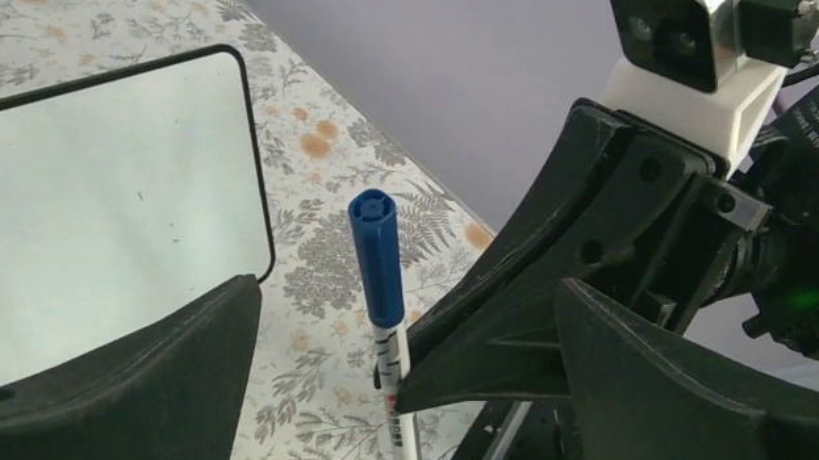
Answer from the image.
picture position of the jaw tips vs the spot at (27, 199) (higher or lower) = lower
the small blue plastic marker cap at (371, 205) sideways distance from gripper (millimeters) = left by 10
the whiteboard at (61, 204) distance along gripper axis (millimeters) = 142
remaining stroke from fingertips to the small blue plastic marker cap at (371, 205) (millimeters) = 16
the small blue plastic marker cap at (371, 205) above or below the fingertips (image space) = above
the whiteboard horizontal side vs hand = left
